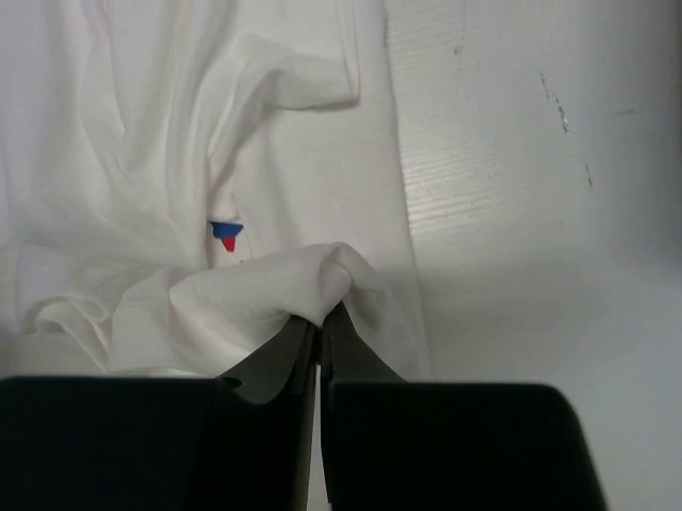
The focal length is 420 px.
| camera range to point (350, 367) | 0.085 metres. |
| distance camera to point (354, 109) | 0.240 metres. |
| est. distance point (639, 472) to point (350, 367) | 0.234 metres. |
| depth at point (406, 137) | 0.237 metres. |
